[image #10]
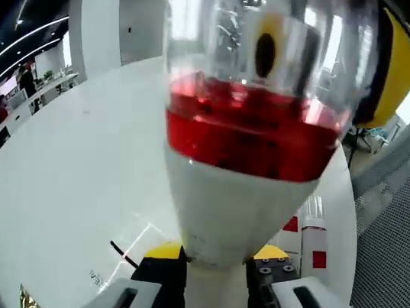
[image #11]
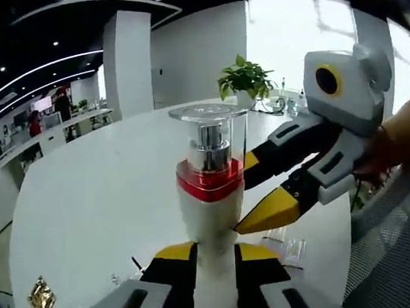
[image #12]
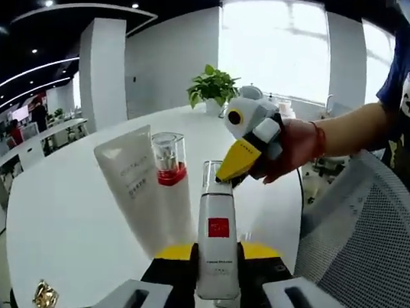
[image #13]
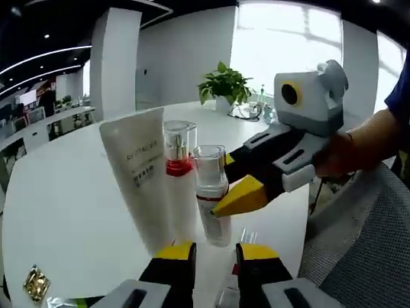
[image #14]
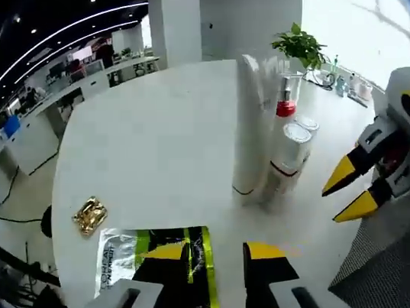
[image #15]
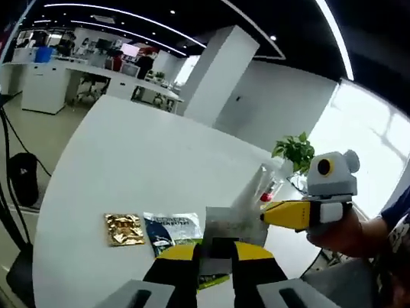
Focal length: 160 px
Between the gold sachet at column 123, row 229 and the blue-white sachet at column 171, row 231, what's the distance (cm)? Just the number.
8.7

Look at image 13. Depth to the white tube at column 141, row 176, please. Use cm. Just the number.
11.8

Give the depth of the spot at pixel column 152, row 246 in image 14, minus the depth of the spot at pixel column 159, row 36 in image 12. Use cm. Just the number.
-230.5

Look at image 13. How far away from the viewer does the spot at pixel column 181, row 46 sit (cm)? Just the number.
250.8

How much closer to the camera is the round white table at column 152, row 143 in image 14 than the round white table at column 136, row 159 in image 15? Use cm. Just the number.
9.2

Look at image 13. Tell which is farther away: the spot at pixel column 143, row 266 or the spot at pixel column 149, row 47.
spot at pixel column 149, row 47

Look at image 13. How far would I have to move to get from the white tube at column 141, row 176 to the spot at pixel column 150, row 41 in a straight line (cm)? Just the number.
378.6

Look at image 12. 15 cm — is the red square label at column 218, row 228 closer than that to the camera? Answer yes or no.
yes

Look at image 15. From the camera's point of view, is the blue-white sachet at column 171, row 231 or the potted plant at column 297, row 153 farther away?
potted plant

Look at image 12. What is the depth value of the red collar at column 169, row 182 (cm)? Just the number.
17.0

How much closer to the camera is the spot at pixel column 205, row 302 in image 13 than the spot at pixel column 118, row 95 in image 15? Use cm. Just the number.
182.1

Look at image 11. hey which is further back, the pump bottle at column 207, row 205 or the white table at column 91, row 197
white table

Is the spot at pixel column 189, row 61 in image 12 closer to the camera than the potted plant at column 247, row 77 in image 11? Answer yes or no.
no

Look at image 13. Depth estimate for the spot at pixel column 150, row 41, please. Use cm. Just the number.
274.3

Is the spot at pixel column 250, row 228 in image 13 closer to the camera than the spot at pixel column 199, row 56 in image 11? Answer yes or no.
yes

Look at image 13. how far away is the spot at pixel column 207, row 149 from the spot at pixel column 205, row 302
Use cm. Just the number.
17.6

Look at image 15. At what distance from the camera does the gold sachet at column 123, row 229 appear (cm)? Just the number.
22.0

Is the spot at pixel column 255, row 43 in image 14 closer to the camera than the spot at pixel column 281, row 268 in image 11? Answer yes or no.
no

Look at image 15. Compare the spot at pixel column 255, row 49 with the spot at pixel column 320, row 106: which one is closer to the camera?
spot at pixel column 320, row 106

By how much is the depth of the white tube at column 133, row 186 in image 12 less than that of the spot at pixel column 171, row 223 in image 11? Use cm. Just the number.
9.6

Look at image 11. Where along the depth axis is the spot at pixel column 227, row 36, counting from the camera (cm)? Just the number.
212.6

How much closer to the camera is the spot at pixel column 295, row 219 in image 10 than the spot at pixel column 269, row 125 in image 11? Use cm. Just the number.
56.7

